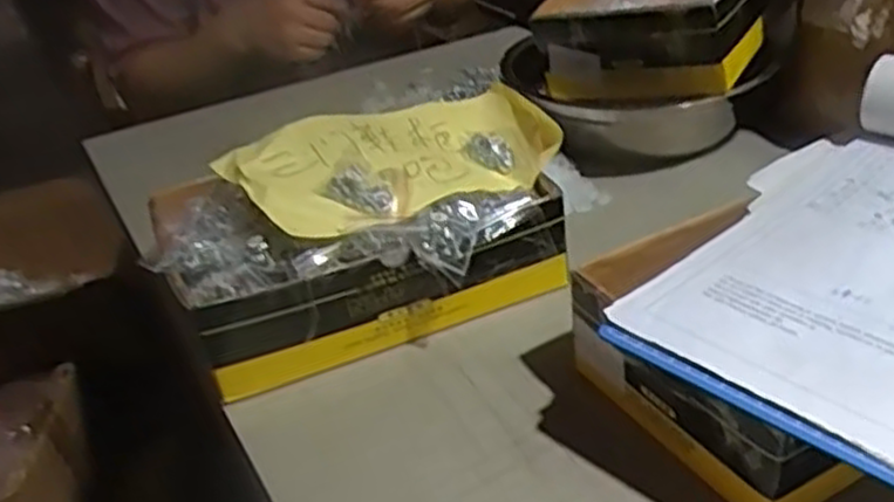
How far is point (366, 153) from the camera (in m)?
0.565
